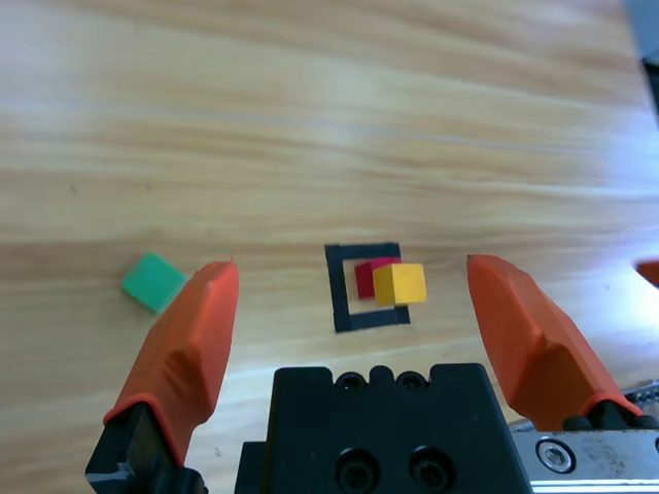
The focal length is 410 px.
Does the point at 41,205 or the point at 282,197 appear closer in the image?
the point at 41,205

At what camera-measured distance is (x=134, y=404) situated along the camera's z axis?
0.081 meters

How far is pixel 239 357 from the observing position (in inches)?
16.20

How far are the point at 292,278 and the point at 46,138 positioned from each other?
0.279 m

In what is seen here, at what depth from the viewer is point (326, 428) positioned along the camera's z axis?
2.73 inches

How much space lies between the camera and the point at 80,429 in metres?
0.347

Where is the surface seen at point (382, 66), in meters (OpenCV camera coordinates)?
(0.077, -0.262, 0.574)

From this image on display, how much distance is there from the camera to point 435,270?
1.737 feet

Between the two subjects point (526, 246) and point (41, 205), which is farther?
point (526, 246)

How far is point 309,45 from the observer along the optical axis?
0.532 m

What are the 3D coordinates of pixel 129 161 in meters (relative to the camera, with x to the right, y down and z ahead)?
(-0.204, -0.091, 0.412)

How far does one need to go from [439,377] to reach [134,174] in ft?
1.350

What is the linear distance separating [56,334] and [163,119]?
23.9 cm

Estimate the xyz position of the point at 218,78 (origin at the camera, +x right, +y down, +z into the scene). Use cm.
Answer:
(-12.8, -20.1, 47.1)

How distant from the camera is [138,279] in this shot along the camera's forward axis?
1.165 feet

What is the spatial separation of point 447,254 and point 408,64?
28.8 centimetres

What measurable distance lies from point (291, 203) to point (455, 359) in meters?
0.282

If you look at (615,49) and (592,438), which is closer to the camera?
(592,438)

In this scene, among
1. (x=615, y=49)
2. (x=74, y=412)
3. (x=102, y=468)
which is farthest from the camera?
(x=615, y=49)

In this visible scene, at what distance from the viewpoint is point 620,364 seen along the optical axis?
62.6 centimetres

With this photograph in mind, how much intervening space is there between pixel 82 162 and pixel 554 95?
29.33 inches

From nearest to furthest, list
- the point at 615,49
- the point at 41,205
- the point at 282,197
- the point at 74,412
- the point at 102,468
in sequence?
the point at 102,468 → the point at 74,412 → the point at 41,205 → the point at 282,197 → the point at 615,49

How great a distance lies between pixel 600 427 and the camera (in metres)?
0.079
